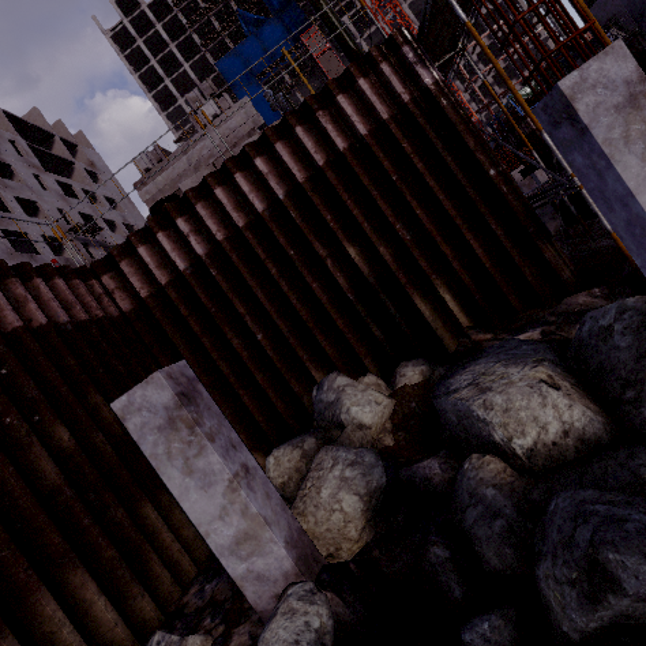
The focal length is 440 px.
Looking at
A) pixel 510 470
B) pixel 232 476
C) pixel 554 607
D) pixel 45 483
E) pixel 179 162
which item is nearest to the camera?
pixel 554 607

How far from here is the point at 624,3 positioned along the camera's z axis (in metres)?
8.35

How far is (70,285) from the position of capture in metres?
8.43

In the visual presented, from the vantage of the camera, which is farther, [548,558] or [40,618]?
[40,618]

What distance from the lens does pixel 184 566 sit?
21.5 feet

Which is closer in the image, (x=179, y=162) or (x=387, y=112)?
(x=387, y=112)

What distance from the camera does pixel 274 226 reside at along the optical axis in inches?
341

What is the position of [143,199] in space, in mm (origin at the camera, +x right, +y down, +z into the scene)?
(-4953, -3432, 12206)

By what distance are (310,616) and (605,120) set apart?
488cm

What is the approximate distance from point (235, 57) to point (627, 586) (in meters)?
81.3

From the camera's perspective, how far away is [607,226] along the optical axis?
6669 mm

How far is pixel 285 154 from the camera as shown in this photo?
8.51 meters

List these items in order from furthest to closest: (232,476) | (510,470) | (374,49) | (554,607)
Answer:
(374,49)
(510,470)
(232,476)
(554,607)

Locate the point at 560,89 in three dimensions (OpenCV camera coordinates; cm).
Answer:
(203, -199, 361)

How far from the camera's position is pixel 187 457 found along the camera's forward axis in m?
4.29

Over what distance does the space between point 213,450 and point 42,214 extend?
45261mm

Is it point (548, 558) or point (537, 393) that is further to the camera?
point (537, 393)

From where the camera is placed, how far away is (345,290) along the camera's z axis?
339 inches

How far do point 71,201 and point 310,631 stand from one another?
51.5 metres

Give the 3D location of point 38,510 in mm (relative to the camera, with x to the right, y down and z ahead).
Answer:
(-3243, 2140, 5144)

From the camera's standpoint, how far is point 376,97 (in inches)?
324

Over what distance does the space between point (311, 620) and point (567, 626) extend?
1.97 meters

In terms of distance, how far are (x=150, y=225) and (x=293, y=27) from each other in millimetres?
73715
